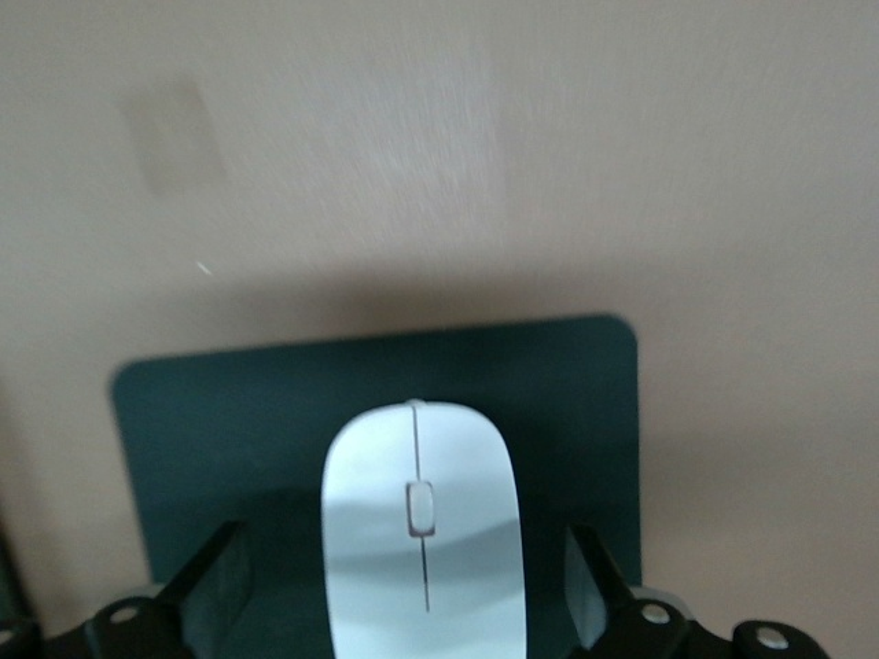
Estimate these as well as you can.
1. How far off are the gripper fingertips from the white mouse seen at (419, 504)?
1.5 cm.
